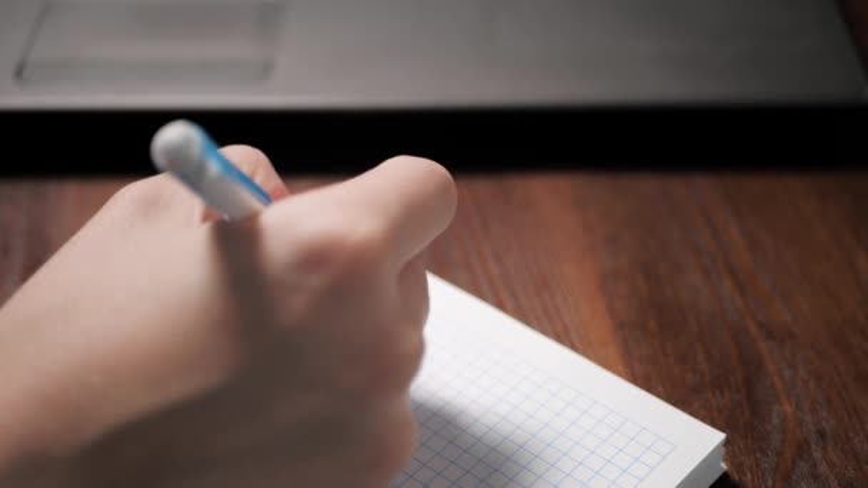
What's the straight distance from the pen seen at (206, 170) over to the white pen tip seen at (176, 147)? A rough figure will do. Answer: They're about 15 millimeters apart.
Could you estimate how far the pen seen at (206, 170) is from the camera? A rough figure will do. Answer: The depth is 309 millimeters.
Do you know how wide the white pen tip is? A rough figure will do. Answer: Approximately 11 millimeters.
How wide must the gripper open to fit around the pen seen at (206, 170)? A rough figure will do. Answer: It's about 10 millimeters across.
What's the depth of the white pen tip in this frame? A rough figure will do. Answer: 294 millimeters or so.
